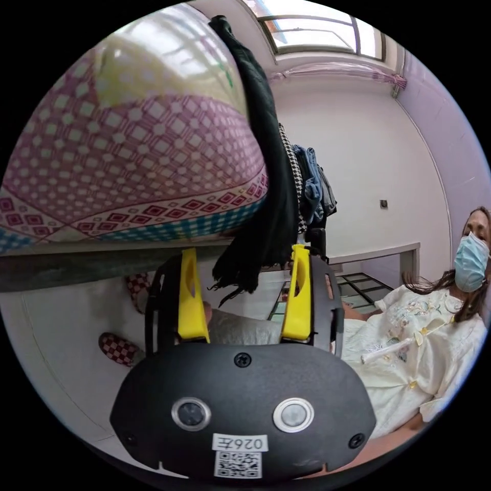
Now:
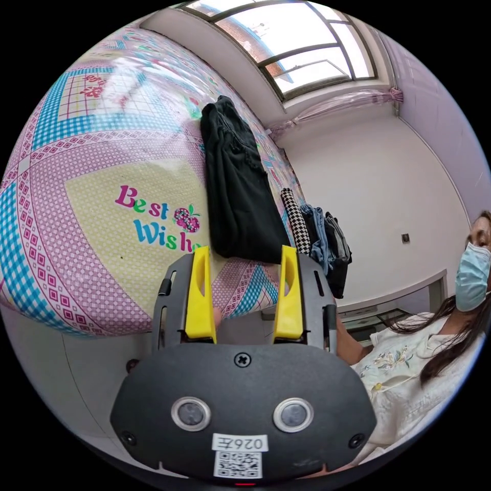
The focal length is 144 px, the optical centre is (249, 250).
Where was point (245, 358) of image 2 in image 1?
on the gripper
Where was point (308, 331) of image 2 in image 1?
on the gripper
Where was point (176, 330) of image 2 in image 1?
on the gripper
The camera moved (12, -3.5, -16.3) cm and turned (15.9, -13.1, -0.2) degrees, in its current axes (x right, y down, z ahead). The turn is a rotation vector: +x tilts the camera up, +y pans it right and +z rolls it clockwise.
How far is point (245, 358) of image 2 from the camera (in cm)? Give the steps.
Same point in image 1: it moves with the camera, so can't triangulate
Estimated depth ≈ 4.8 cm
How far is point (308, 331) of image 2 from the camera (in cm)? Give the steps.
Same point in image 1: it moves with the camera, so can't triangulate
Estimated depth ≈ 6.2 cm
